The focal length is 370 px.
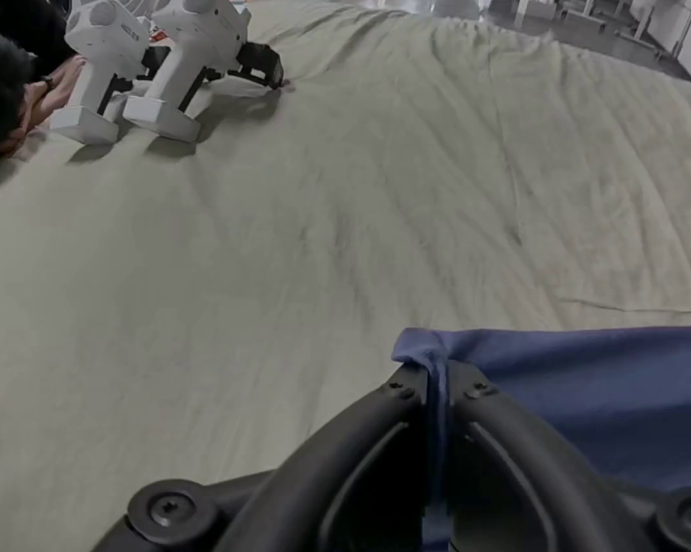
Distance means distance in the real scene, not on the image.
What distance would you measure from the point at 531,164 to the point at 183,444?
43.2 cm

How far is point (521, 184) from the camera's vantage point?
0.35 meters

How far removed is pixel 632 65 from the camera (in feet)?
2.03

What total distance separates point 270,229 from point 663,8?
442.1cm

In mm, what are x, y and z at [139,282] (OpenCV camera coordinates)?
(-182, 13, 301)

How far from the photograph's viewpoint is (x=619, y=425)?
0.13m

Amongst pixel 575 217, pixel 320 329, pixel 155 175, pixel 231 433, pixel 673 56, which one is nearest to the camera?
pixel 231 433

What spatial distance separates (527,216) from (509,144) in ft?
0.41

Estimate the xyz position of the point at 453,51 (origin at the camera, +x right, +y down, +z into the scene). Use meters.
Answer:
(0.185, -0.413, 0.569)

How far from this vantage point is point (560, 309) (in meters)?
0.27

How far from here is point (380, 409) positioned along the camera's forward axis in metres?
0.09

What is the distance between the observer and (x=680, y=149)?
1.325ft

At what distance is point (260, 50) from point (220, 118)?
0.10 metres

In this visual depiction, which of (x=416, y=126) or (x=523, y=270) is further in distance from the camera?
(x=416, y=126)

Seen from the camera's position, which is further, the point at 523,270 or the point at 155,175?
the point at 155,175

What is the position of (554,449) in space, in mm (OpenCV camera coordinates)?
(40, 38, 63)

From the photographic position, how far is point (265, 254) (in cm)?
31.3

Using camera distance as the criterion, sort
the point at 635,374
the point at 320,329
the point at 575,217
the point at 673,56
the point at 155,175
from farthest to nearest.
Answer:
the point at 673,56, the point at 155,175, the point at 575,217, the point at 320,329, the point at 635,374

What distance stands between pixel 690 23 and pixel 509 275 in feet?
12.20

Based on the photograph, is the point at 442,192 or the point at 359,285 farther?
the point at 442,192

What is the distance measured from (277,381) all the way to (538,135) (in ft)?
1.39

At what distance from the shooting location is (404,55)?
0.55m

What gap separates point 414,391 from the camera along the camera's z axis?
9.5 centimetres
